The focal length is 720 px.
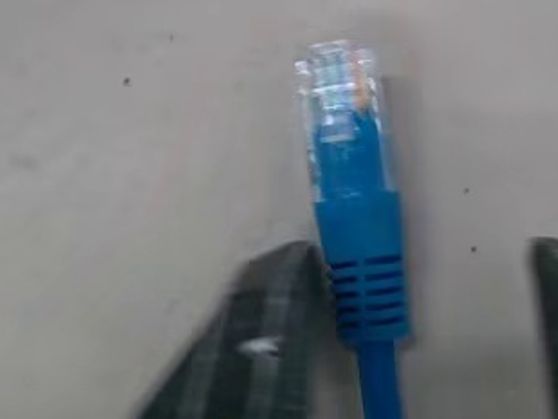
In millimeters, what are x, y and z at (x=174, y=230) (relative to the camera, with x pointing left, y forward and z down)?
(15, 106, 3)

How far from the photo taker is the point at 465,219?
0.106m

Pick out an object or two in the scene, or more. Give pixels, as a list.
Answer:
- blue cable (363,241)

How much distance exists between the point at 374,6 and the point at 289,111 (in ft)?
0.072

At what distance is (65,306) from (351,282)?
1.59 inches

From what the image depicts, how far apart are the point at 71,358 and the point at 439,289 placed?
0.175 feet

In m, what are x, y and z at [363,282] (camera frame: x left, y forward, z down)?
(-0.012, 0.097, 0.010)

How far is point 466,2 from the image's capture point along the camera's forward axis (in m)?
0.111

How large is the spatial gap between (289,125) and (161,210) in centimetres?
2.3

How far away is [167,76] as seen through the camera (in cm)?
10.9

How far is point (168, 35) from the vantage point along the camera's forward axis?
110 millimetres

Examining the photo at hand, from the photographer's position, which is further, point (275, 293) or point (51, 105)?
point (51, 105)

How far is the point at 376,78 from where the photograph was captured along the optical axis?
107mm

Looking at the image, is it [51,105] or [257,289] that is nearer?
[257,289]

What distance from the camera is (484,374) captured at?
101mm

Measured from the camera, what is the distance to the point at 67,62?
109mm

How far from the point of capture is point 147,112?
4.26 inches
